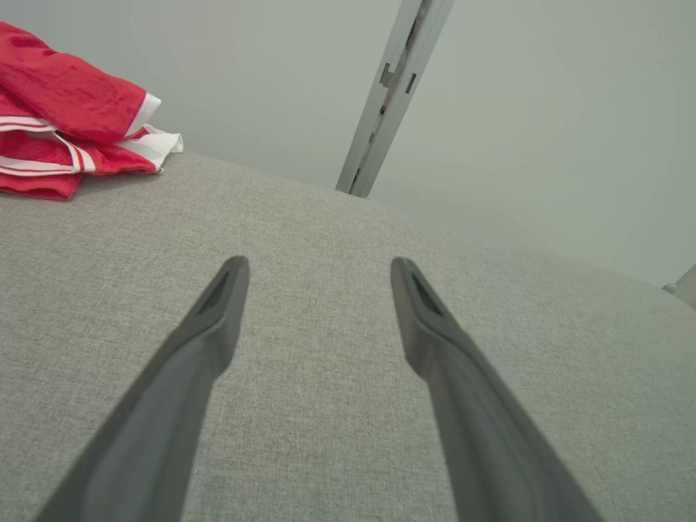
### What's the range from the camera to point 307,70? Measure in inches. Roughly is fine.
24 in.

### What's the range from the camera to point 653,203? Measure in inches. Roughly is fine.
34 in.

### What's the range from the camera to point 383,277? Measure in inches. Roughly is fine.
12 in.

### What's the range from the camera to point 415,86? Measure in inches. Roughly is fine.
26 in.

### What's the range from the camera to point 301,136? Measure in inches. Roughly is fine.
27 in.

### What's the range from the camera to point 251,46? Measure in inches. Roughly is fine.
23 in.

